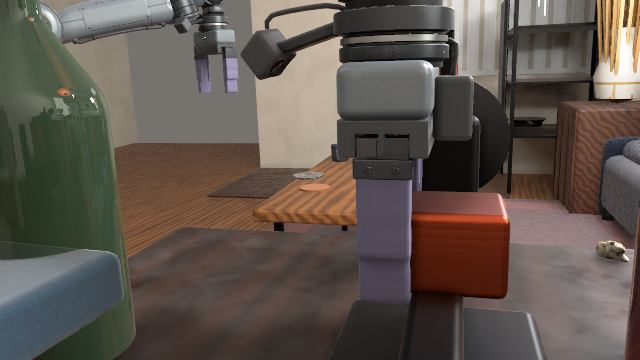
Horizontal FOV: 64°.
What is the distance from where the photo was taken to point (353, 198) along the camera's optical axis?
2.023 metres

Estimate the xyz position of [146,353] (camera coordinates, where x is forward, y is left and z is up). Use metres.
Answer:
(0.343, 0.116, -0.116)

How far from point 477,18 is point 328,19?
1.369m

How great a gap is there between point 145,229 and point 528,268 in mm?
3299

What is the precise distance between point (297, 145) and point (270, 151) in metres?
0.305

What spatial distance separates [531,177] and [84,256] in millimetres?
4751

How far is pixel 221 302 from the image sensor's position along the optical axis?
16.37 inches

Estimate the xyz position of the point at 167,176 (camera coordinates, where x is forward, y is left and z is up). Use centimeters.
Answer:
(523.0, 155.2, 3.6)

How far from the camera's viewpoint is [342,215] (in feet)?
6.004

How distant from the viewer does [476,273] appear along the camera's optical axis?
28.8 centimetres

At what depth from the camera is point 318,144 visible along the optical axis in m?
5.214

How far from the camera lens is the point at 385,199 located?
275mm

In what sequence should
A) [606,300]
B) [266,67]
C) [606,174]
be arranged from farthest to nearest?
[606,174], [606,300], [266,67]

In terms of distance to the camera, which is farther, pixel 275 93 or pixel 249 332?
pixel 275 93

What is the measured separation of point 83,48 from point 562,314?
7481mm

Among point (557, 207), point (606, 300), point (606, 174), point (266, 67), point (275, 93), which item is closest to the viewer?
point (266, 67)

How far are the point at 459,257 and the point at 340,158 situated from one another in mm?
2525

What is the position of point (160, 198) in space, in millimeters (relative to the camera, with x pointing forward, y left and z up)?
(4309, 1338, -155)

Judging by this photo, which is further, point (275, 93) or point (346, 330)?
point (275, 93)

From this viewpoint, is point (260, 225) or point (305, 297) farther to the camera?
point (260, 225)

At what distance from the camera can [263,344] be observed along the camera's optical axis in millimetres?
350

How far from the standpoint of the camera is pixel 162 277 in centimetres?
47.1

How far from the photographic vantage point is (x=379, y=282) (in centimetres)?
29.0
